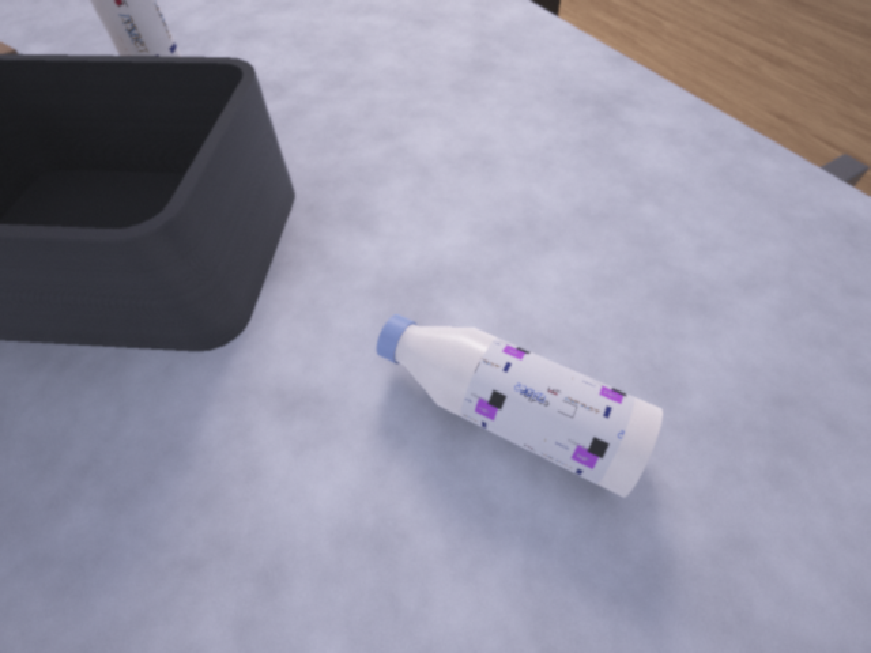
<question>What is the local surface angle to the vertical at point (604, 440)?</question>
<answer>58°.</answer>
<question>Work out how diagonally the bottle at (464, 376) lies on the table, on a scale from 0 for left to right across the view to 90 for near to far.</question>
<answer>29°.</answer>
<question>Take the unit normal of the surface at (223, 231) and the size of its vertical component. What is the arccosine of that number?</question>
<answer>90°.</answer>
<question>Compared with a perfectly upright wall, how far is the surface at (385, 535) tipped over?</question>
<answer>90°.</answer>
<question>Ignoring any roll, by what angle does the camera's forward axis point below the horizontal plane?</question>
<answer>55°.</answer>
